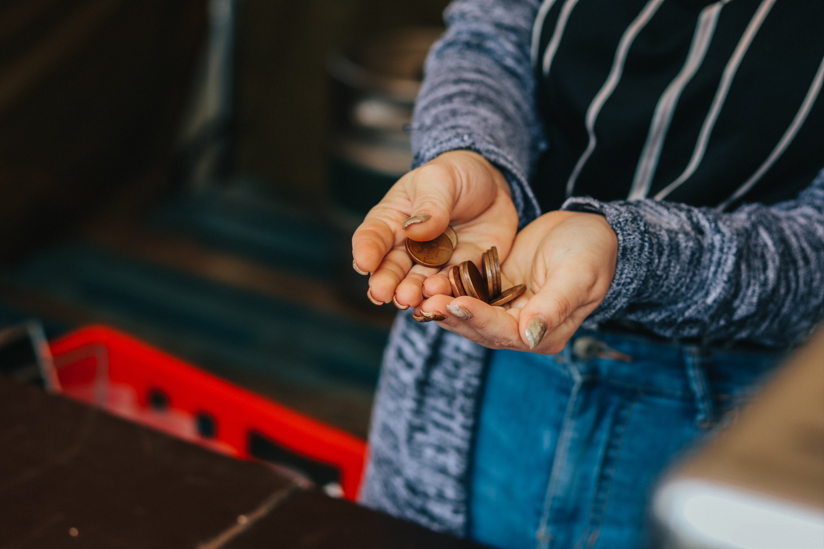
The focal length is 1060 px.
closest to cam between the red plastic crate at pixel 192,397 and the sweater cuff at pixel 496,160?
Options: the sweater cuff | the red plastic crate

the sweater cuff

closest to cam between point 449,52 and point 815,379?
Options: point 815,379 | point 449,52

point 815,379

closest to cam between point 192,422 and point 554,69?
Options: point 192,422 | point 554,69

point 554,69

